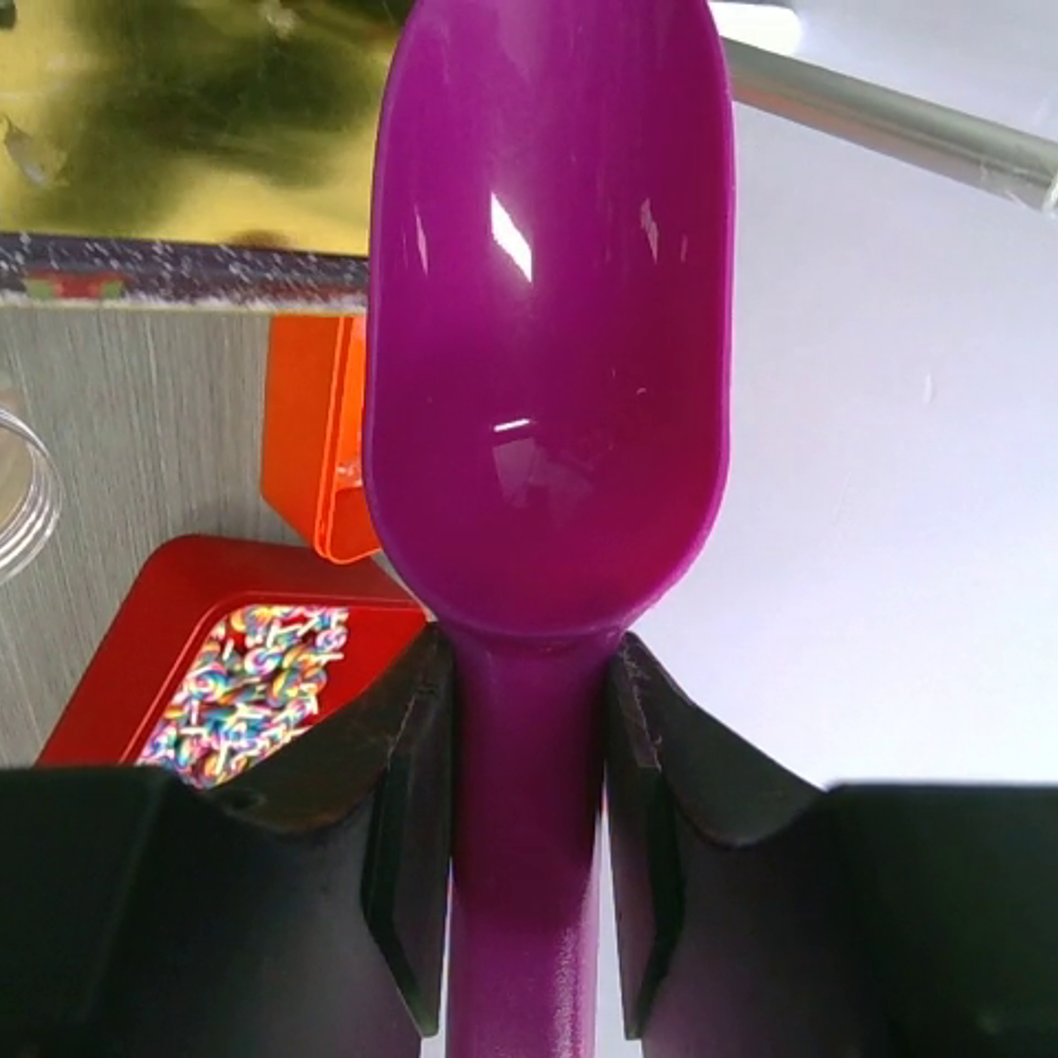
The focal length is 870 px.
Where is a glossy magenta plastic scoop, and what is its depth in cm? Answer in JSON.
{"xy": [554, 221], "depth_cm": 12.0}
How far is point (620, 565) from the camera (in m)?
0.12
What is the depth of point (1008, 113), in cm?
48.8
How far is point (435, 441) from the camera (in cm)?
12.1
